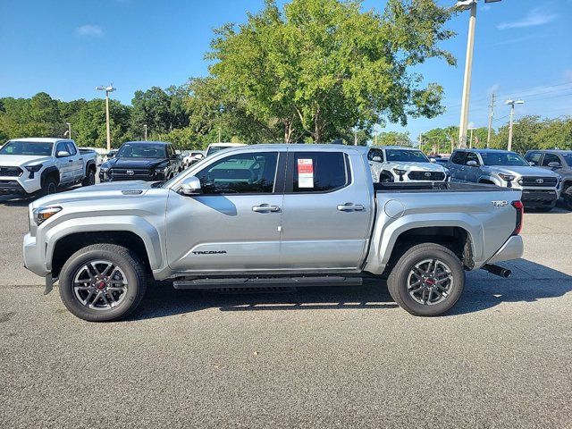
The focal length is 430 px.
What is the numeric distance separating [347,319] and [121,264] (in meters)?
2.44

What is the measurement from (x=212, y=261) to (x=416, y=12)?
1763 centimetres

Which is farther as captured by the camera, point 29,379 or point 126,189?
point 126,189

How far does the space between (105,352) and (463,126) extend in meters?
21.3

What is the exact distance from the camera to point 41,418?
9.48ft

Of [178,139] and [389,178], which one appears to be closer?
[389,178]

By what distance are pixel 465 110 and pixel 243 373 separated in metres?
21.1

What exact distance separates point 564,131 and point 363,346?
6098cm

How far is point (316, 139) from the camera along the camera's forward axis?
71.9ft

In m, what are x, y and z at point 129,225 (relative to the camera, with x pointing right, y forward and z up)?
(-1.60, 4.41, -0.11)

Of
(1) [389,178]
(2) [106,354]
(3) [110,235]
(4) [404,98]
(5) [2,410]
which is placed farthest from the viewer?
(4) [404,98]

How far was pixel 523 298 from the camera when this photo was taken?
5512mm

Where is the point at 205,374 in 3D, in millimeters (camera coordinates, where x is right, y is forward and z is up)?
(-654, 3500, -1291)

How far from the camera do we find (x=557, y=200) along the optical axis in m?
13.8

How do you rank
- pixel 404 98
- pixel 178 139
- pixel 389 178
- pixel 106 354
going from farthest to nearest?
pixel 178 139 > pixel 404 98 > pixel 389 178 > pixel 106 354

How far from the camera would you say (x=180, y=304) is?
510cm

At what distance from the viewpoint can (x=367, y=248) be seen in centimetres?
474

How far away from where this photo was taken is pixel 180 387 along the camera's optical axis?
3.30 meters

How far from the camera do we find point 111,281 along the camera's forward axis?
448 centimetres

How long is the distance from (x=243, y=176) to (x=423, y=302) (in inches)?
95.2

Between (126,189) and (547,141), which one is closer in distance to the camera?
(126,189)

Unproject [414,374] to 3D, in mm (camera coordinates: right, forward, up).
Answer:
(1047, 3533, -1303)

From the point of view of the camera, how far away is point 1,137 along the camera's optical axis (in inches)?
2554
